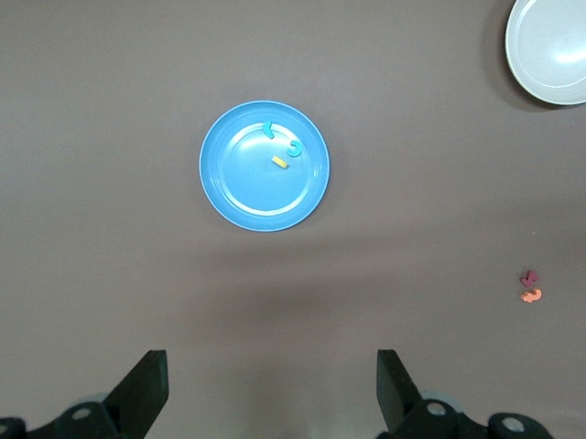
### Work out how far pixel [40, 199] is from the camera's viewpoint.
approx. 57.2 centimetres

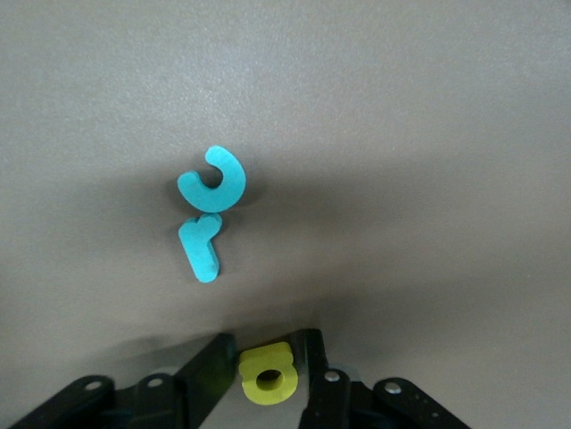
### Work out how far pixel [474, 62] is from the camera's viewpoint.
approx. 13.9 centimetres

